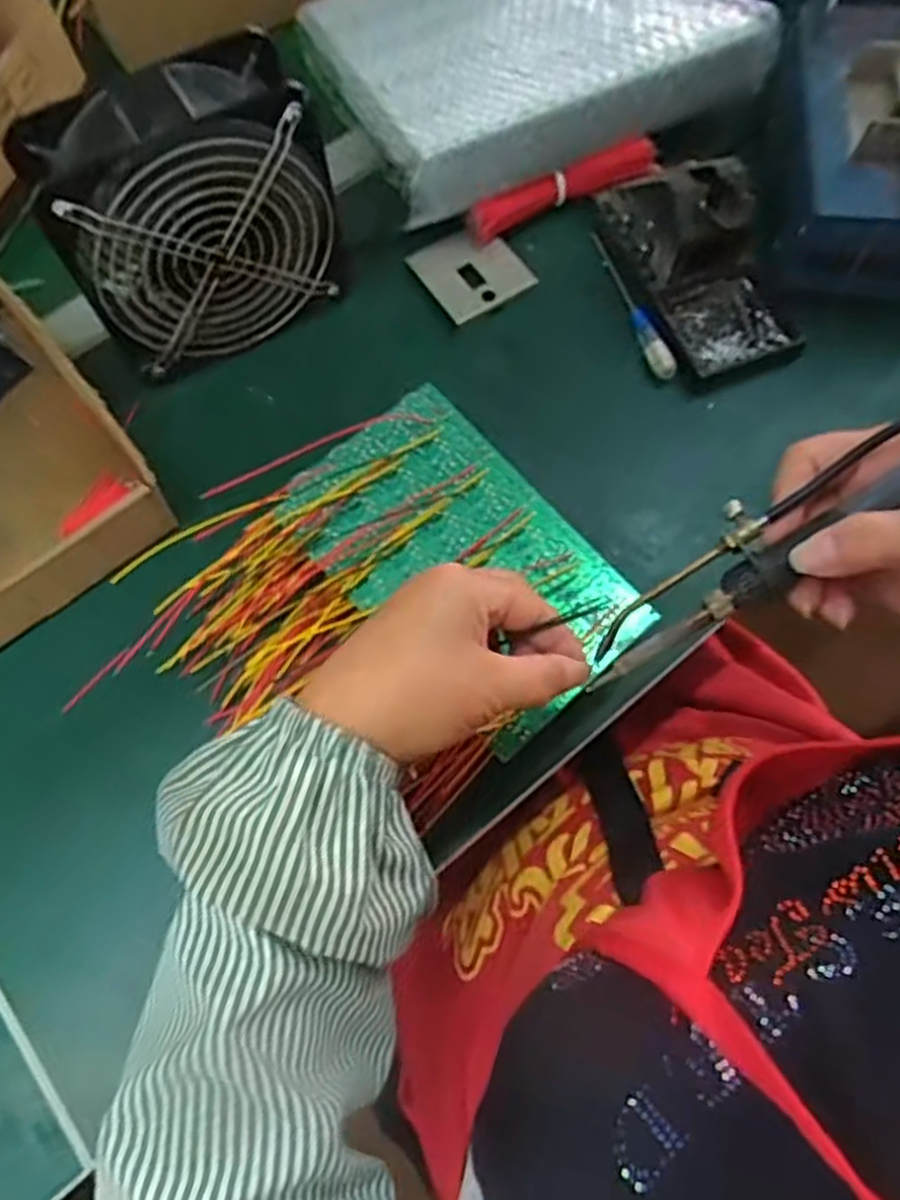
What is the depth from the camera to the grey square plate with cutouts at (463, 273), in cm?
51.8
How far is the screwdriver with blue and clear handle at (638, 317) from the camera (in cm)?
51.2
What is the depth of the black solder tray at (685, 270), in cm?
49.0
